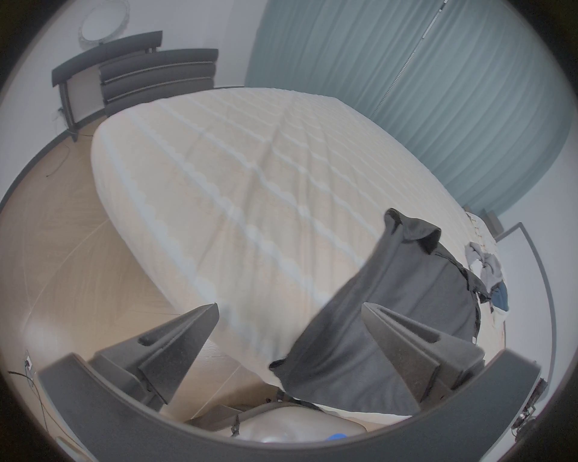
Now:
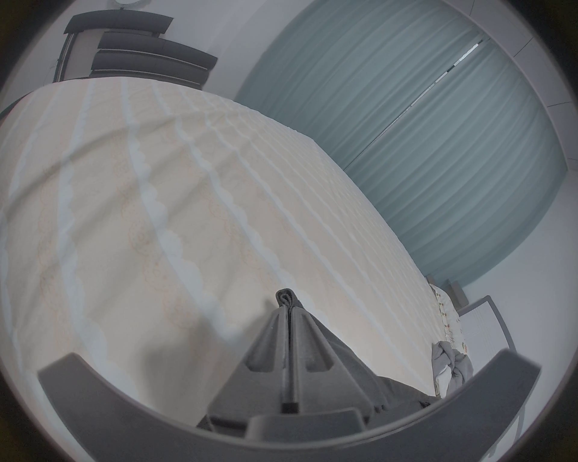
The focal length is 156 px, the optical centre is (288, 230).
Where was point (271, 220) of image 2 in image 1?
[355, 161]
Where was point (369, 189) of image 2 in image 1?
[396, 131]
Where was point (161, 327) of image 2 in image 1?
[349, 192]
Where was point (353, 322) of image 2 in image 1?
[403, 203]
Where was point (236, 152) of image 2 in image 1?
[320, 131]
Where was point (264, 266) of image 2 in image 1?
[363, 177]
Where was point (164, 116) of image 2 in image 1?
[276, 117]
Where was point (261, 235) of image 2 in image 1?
[356, 167]
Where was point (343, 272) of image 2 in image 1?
[392, 183]
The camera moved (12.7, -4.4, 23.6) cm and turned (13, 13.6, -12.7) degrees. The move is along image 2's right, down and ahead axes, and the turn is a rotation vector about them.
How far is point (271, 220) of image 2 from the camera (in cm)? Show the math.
Same point in image 1: (355, 161)
Lens distortion: too large to triangulate
Depth by eye ~ 19.1 cm
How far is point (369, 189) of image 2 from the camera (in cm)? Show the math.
Same point in image 1: (396, 131)
Lens distortion: too large to triangulate
Depth by eye ~ 123.9 cm
